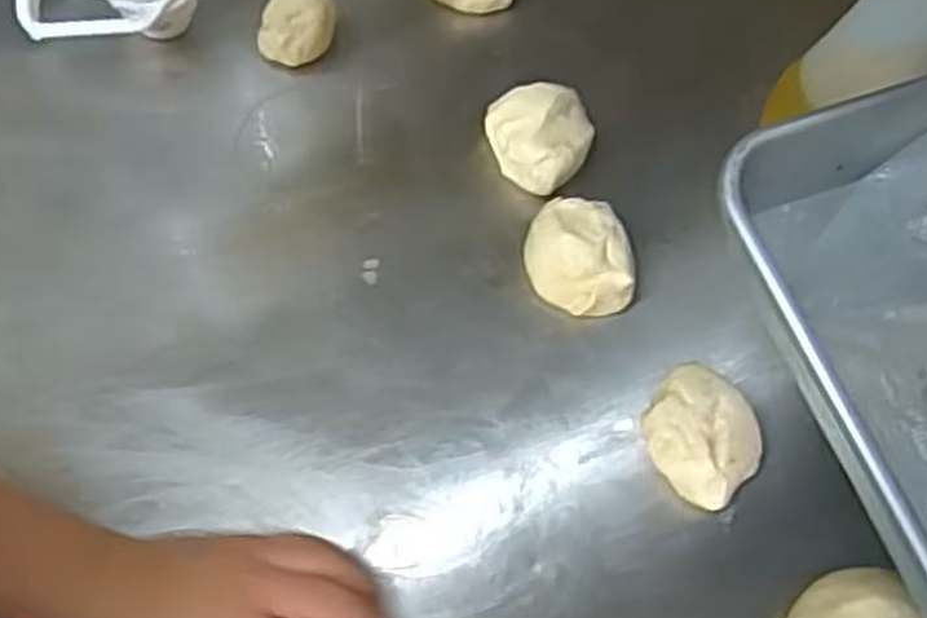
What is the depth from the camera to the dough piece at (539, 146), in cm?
53.7
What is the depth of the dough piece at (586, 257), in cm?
51.3
